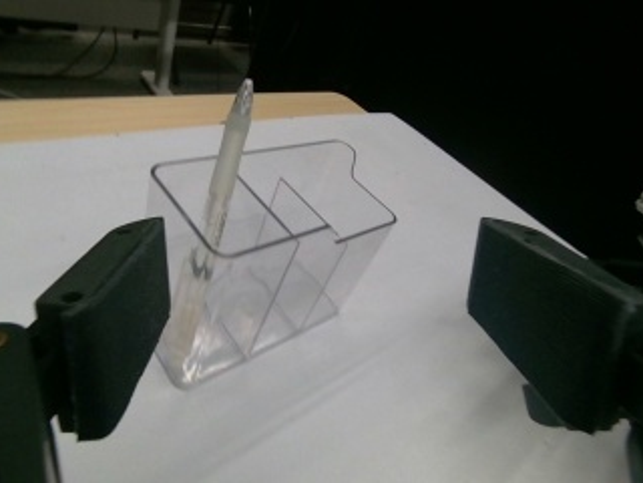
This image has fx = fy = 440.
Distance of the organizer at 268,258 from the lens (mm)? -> about 186 mm
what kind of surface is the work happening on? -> A tabletop with a plain white covering and a light wood edge showing at the back.
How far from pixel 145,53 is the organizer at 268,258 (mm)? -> about 2117 mm
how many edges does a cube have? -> 12 edges
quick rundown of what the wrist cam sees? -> A clear plastic holder with divided compartments is between two dark gripper fingers, with a pen standing in its left compartment. It sits on a white surface with a light wood edge behind it. The background is mostly dark, with a table leg and some cables at the upper left.
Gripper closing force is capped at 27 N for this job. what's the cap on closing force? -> 27 N
